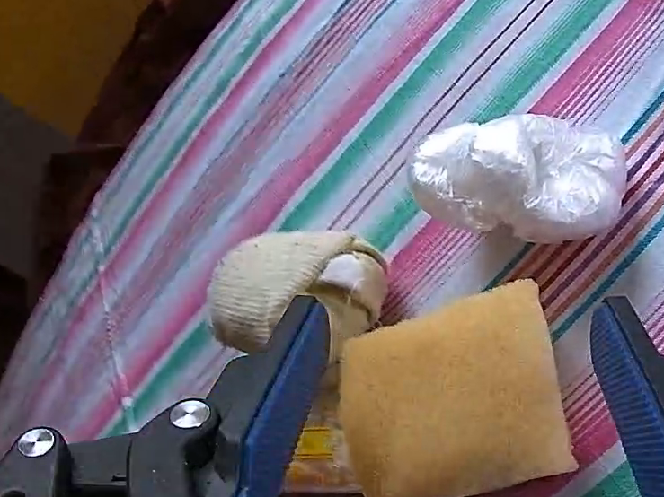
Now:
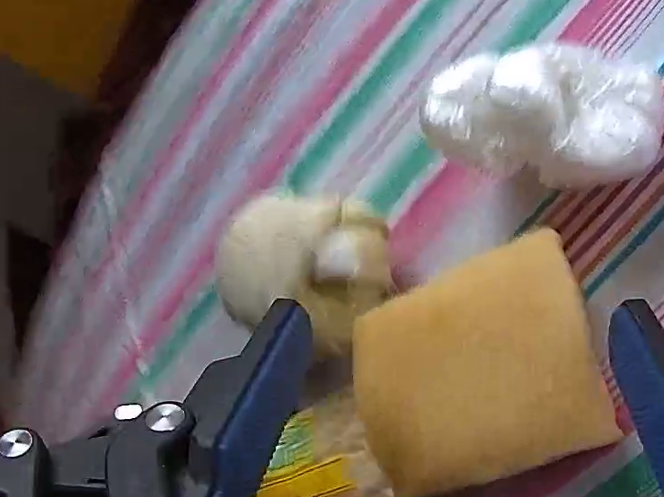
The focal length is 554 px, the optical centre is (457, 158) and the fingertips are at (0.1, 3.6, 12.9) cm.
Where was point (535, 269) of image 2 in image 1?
[512, 313]
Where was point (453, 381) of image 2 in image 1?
[435, 408]
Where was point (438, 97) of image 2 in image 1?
[425, 159]
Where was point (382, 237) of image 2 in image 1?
[378, 264]
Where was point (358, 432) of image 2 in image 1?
[342, 451]
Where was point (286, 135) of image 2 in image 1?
[275, 188]
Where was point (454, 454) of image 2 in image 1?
[433, 473]
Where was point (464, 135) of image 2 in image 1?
[448, 194]
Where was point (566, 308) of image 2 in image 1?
[540, 348]
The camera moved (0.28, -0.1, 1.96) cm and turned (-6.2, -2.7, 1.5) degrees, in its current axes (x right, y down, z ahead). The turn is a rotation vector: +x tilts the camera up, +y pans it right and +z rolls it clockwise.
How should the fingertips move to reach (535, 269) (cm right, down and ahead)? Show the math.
Match in image 1: (512, 313)
Lens distortion: too large to triangulate
Depth ≈ 13.0 cm
Right of the camera = (x - centre x) * depth / focal length = (535 - 457) * 13.0 / 554 = 1.8 cm
Down from the camera = (y - centre y) * depth / focal length = (269 - 158) * 13.0 / 554 = 2.6 cm
From the fingertips = (right, down, depth) - fingertips = (1.8, 2.6, 13.0) - (0.1, 3.6, 12.9) = (1.7, -1.0, 0.1) cm
Between the fingers? yes
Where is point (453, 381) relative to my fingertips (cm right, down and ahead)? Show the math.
Match in image 1: (435, 408)
Lens distortion: too large to triangulate
Depth ≈ 13.0 cm
Right of the camera ≈ -0.1 cm
Down from the camera ≈ 5.6 cm
From the fingertips = (right, down, depth) - fingertips = (-0.1, 5.6, 13.0) - (0.1, 3.6, 12.9) = (-0.2, 2.0, 0.1) cm
Between the fingers? no
